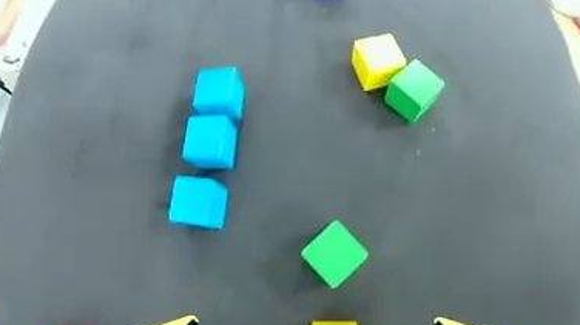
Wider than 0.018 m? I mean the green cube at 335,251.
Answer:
Yes
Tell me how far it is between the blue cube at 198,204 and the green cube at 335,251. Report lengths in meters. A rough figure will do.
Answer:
0.09 m
